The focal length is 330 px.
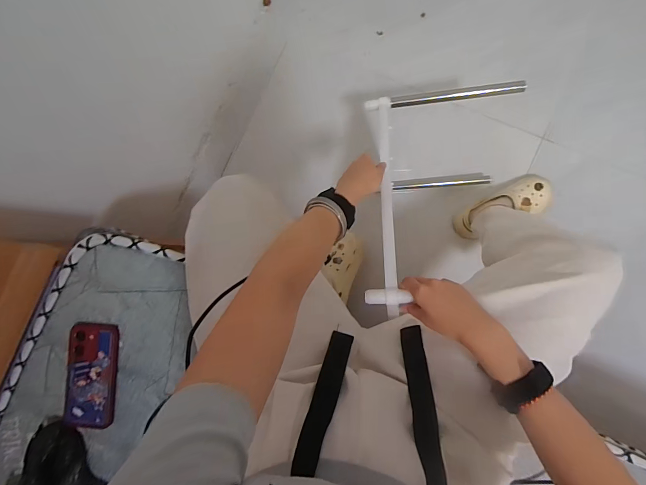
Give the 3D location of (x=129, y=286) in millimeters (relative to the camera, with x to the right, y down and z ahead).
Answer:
(-322, 73, 554)

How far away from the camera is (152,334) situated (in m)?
0.54

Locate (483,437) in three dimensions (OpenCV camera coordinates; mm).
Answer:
(199, 242, 412)

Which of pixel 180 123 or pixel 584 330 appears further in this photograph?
pixel 180 123

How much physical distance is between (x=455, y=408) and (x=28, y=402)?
68.1cm

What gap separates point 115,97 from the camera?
30.15 inches

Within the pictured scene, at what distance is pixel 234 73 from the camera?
0.96 metres

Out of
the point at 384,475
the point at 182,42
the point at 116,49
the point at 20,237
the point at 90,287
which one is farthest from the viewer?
the point at 182,42

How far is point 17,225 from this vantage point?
0.49 meters

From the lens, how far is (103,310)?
554 mm

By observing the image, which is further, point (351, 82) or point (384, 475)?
point (351, 82)

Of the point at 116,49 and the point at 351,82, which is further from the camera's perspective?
the point at 351,82

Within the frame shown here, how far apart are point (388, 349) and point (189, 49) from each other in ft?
2.97

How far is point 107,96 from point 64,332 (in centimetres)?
51.8

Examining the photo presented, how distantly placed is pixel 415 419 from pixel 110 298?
0.50 meters

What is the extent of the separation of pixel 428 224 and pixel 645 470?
66.6cm

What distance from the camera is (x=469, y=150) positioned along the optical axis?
910 millimetres

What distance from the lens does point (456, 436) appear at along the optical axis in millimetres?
404

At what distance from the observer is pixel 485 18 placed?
921 millimetres

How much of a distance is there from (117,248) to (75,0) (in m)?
0.54

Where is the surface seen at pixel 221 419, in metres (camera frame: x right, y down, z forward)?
(-0.067, 0.116, 0.218)

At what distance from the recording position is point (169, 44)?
85.5 cm

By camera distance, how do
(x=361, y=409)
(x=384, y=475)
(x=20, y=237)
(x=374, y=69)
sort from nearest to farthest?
(x=384, y=475), (x=361, y=409), (x=20, y=237), (x=374, y=69)
